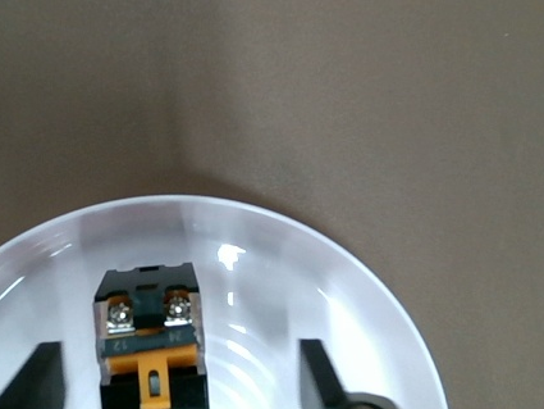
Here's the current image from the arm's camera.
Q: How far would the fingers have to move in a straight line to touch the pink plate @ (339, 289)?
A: Approximately 5.8 centimeters
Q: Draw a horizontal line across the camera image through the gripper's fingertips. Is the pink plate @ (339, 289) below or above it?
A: Above
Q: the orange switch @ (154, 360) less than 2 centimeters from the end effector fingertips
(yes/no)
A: No
